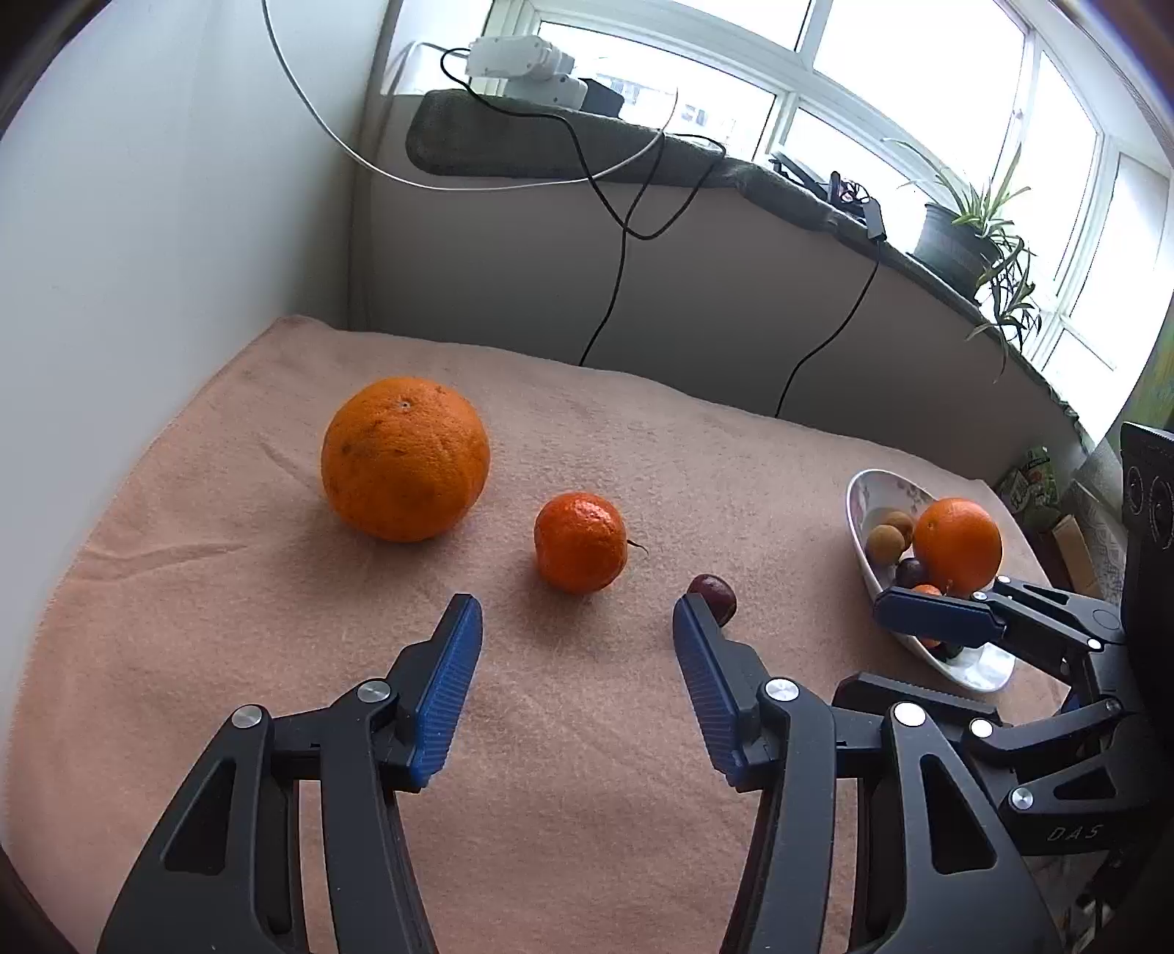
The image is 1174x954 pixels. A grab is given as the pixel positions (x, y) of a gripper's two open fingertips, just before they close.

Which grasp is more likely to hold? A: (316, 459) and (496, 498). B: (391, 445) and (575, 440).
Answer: A

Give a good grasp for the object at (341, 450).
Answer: [[303, 476], [506, 469]]

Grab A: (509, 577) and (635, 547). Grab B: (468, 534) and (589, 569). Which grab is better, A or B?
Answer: A

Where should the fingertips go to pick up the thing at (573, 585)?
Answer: [[507, 529], [641, 582]]

